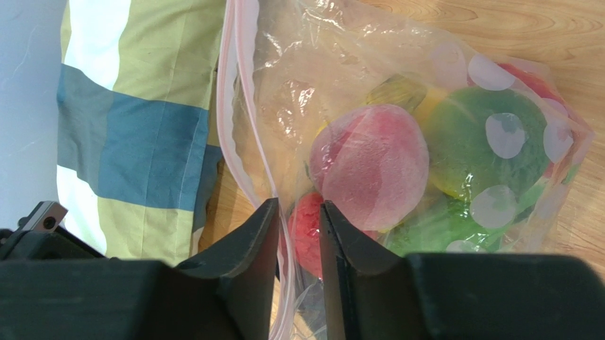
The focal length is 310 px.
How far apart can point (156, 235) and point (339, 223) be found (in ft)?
1.462

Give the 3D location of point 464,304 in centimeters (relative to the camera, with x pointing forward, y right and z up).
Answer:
(3.1, 1.7, -1.4)

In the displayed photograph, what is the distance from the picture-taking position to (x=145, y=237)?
1.548ft

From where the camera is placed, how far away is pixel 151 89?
1.341 ft

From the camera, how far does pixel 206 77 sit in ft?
1.371

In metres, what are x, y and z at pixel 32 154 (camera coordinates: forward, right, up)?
(0.568, -0.502, 0.028)

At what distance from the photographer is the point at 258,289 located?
85 mm

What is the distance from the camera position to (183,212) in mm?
472

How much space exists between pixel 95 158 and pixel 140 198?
88 millimetres

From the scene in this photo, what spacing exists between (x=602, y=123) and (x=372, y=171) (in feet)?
0.797

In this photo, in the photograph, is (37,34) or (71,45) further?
(37,34)

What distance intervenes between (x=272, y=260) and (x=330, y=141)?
0.073 meters

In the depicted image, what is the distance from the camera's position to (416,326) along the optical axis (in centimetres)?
3.4

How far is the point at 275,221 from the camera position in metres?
0.131

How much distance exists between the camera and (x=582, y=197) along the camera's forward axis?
26.9cm

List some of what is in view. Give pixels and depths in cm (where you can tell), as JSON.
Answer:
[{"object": "zip strip", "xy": [228, 106]}, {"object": "pink-red fruit", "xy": [373, 163], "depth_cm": 16.0}]

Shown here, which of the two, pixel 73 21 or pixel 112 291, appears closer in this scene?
pixel 112 291

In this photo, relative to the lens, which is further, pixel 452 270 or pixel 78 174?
pixel 78 174
